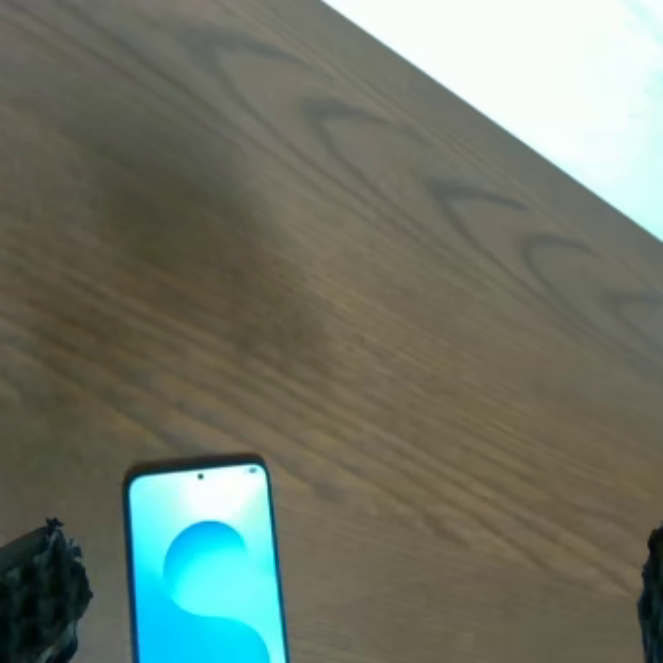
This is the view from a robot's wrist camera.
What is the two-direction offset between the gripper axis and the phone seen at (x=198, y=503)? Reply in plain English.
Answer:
To line the gripper up with the phone seen at (x=198, y=503) in its own frame, it should move 8.7 centimeters to the left and 13.9 centimeters down.
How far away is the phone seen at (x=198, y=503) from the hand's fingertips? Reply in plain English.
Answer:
The distance from the fingertips to the phone seen at (x=198, y=503) is 24.5 centimeters.
